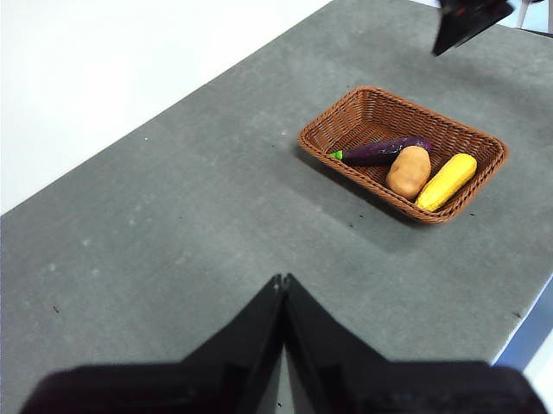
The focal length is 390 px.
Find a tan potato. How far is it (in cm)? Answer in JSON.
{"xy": [408, 171], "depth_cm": 57.8}
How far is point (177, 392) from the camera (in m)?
0.052
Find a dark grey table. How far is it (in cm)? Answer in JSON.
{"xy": [217, 234], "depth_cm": 65.0}
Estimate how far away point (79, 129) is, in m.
0.777
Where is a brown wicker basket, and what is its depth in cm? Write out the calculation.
Pixel: (484, 147)
Opposite edges: (334, 103), (477, 193)
Size in the image = sqrt((477 - 334)**2 + (193 - 103)**2) = 169 px
Real size ~ 28.5 cm
Depth = focal length * real size / size in the image = 390 * 28.5 / 169 = 65.8 cm
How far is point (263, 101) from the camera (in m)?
0.851
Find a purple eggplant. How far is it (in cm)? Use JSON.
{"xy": [384, 151], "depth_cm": 63.6}
